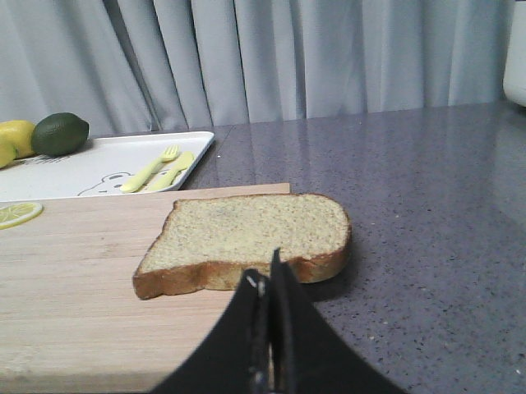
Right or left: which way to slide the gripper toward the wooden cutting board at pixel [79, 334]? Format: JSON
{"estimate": "left"}
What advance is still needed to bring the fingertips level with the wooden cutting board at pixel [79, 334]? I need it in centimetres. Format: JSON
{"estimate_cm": 9}
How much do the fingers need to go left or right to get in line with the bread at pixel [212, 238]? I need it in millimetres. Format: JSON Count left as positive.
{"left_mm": 38}
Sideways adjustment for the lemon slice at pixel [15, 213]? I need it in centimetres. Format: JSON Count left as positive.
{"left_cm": 25}
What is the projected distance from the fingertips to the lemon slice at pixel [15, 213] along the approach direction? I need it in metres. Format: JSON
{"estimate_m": 0.27}
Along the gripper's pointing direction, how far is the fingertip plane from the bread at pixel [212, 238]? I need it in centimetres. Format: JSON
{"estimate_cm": 16}
